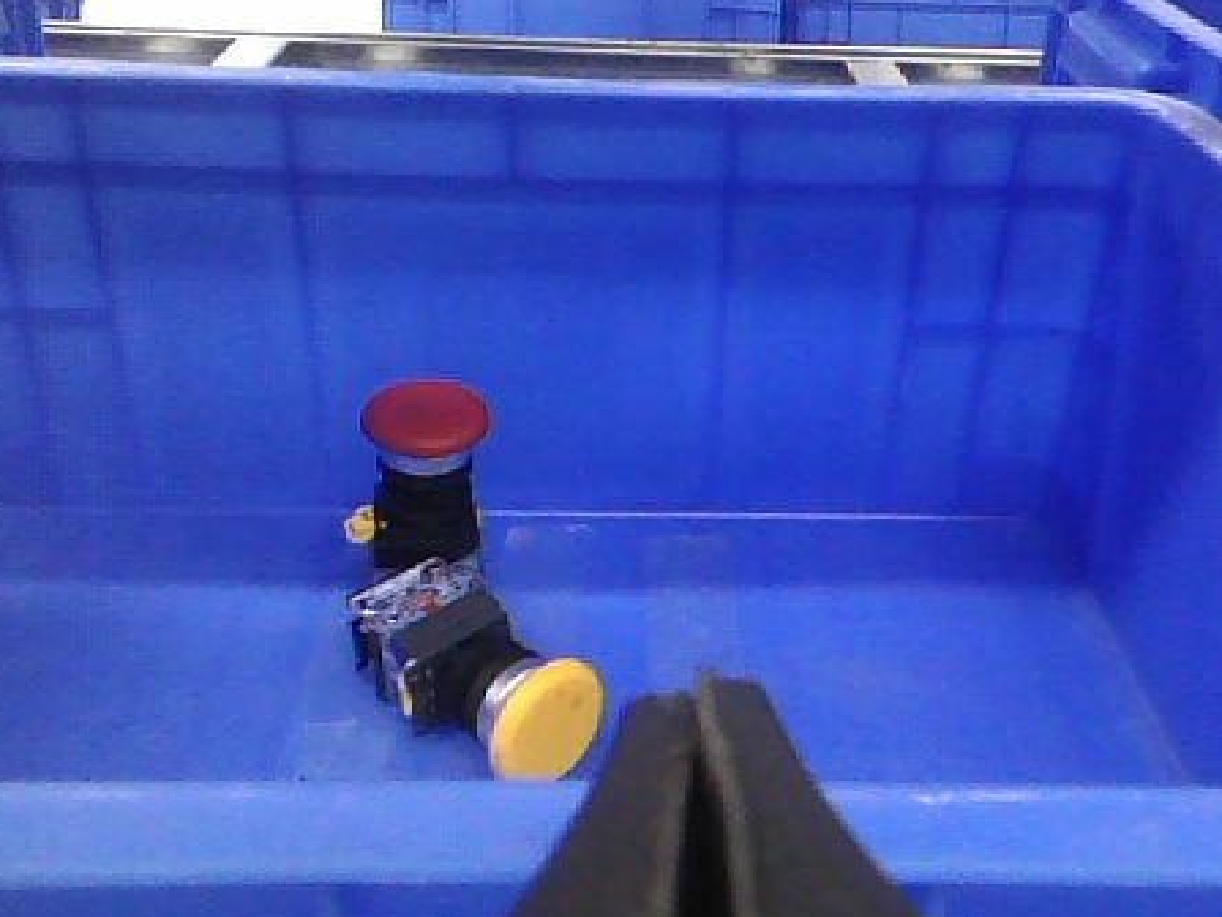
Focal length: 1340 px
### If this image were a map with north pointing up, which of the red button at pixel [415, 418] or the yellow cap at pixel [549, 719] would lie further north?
The red button

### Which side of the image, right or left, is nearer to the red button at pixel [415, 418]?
Left

